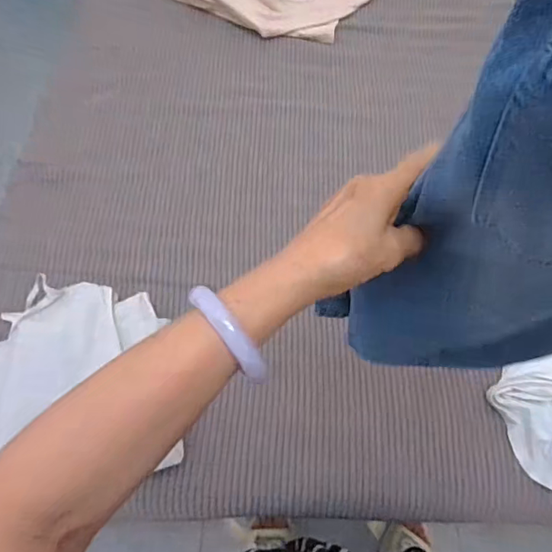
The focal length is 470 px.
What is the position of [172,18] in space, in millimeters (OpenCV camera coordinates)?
(-251, -627, 1102)

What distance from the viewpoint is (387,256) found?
29.5 cm

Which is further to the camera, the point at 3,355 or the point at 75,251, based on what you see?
the point at 75,251

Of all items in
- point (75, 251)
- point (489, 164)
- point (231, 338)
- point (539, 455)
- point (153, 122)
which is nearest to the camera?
point (489, 164)

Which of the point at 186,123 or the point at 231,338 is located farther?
the point at 186,123

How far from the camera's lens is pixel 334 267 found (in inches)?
11.12

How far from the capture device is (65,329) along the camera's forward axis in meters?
0.764

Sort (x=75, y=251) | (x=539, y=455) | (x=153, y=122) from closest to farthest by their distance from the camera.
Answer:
(x=539, y=455), (x=75, y=251), (x=153, y=122)

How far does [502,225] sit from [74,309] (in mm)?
692

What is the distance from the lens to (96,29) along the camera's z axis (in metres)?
1.081

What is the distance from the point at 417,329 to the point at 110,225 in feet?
2.383

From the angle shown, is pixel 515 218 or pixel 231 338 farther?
pixel 231 338

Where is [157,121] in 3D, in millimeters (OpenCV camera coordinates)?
(-259, -345, 1028)

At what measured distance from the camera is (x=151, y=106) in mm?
1026

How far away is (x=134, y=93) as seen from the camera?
101.2cm

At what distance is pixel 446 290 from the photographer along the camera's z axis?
0.350 metres

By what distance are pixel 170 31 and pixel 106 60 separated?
0.570ft

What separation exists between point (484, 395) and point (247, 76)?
0.843 meters

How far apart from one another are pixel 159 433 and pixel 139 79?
937mm

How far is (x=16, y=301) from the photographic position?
876 millimetres

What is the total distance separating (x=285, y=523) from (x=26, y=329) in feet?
2.381

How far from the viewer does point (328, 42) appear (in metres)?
1.089

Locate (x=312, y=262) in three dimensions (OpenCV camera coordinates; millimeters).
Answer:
(23, -9, 284)
